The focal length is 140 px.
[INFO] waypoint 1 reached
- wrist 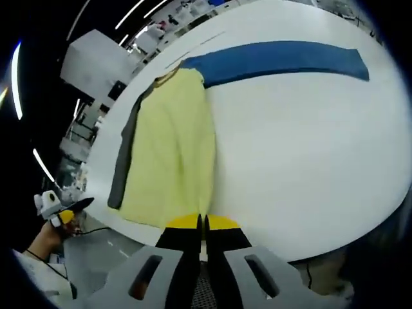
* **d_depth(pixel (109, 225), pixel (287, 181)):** 177 mm
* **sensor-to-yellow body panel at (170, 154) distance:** 205 mm
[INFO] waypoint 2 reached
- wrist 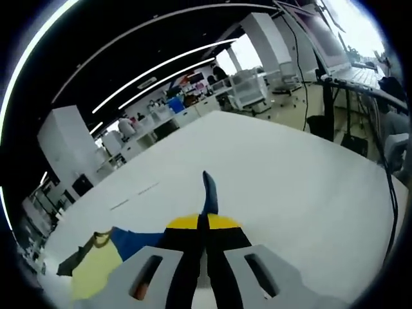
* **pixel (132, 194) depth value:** 477 mm
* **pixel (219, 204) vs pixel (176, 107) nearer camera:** pixel (219, 204)
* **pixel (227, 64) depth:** 5705 mm
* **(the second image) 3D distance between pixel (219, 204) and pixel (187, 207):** 78 mm
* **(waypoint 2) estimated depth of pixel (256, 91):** 1779 mm
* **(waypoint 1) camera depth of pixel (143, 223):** 191 mm
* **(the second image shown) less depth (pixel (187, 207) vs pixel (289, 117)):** pixel (187, 207)
